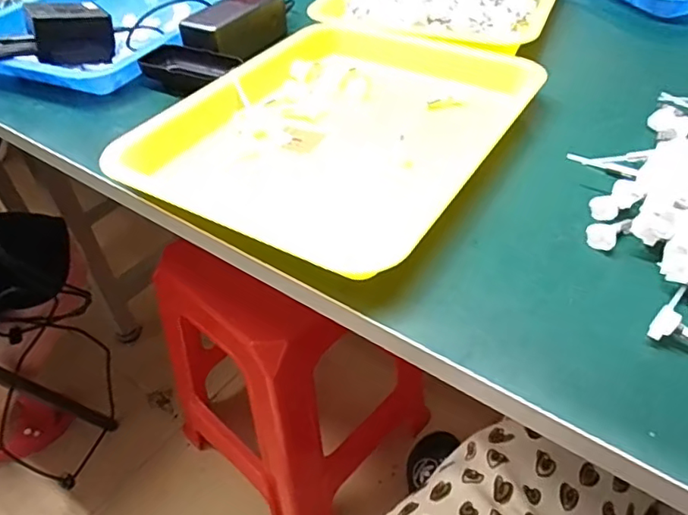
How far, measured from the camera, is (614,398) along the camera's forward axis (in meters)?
0.290

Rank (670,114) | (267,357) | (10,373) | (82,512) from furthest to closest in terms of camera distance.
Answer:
(82,512) > (10,373) > (267,357) > (670,114)

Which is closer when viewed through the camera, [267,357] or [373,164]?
[373,164]

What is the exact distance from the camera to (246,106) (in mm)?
503

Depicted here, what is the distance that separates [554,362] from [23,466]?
107.9 cm

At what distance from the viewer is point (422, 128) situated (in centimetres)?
48.1

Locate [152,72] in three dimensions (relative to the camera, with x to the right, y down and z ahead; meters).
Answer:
(-0.203, -0.196, 0.583)

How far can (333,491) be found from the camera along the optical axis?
876 mm

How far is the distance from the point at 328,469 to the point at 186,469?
34.4 centimetres

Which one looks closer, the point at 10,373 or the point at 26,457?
the point at 10,373

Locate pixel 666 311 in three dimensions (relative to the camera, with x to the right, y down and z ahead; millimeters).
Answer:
(182, 31, 311)

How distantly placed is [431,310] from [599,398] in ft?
0.339

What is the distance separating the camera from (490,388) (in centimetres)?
30.3

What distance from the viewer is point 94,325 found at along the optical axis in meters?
1.210

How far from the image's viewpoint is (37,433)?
1.052 meters

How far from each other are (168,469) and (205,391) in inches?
6.17

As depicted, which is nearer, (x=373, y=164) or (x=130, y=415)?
(x=373, y=164)

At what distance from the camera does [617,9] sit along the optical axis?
0.663 metres

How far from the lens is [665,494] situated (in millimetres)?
261

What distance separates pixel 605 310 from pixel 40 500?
1060 millimetres

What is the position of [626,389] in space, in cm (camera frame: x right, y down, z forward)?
(15.0, 7.1, 29.4)

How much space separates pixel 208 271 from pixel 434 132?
0.371 m

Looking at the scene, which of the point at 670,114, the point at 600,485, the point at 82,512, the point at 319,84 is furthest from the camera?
the point at 82,512
